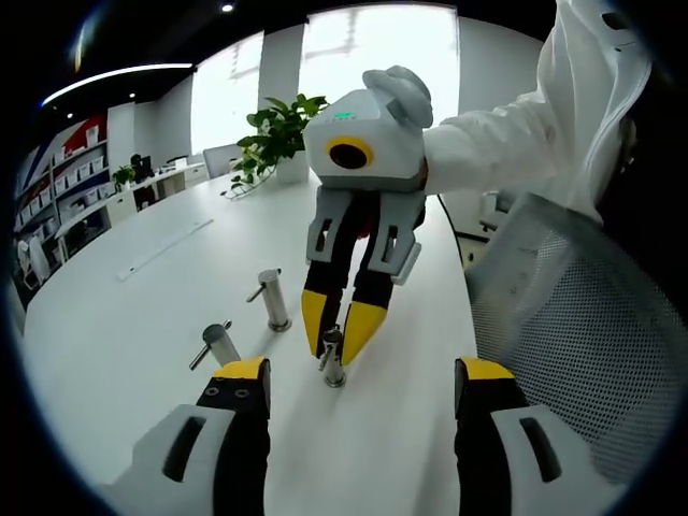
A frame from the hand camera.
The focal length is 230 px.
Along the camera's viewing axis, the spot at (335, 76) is 76.1 inches out.
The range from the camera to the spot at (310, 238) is 6.8 inches.
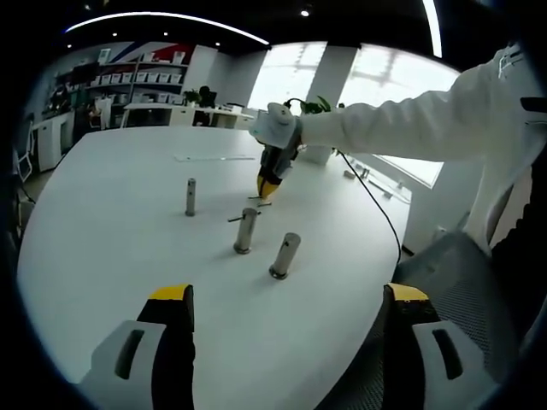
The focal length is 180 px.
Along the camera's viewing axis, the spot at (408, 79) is 63.3 inches out.
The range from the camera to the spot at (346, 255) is 12.5 inches.
